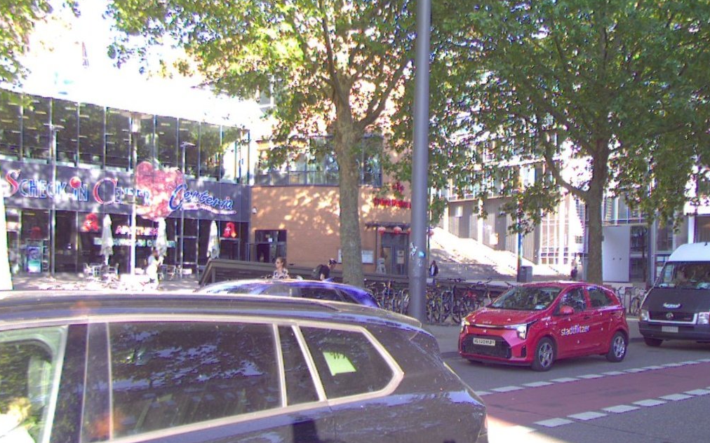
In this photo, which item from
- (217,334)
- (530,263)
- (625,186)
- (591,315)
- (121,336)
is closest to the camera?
(121,336)

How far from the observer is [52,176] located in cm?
3821

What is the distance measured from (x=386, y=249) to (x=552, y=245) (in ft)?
118

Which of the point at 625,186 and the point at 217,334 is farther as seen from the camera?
the point at 625,186

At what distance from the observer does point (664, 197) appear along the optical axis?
34.5m

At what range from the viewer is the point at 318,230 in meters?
45.2

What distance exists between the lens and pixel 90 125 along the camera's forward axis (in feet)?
157

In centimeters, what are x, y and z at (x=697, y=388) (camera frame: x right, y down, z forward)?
(475, 223, 953)

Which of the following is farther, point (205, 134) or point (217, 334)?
point (205, 134)

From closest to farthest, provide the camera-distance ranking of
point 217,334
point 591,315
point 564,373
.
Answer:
1. point 217,334
2. point 564,373
3. point 591,315

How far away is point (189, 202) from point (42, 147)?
889cm

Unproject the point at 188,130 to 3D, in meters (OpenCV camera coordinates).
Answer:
(-11.75, -6.09, 49.59)

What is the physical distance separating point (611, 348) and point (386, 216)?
33128 mm

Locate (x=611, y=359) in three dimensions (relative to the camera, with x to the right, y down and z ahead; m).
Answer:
(4.76, 2.48, 12.79)

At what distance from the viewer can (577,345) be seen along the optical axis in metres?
12.1

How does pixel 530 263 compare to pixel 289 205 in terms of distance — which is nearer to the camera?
pixel 289 205

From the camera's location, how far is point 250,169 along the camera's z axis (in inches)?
1848

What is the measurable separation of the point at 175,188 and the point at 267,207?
239 inches

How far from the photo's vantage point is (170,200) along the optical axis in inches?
1706

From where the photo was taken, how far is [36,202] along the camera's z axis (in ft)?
126

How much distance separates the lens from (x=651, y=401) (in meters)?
8.52

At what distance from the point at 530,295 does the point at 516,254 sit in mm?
63327

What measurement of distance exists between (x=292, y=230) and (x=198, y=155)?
24.6 feet
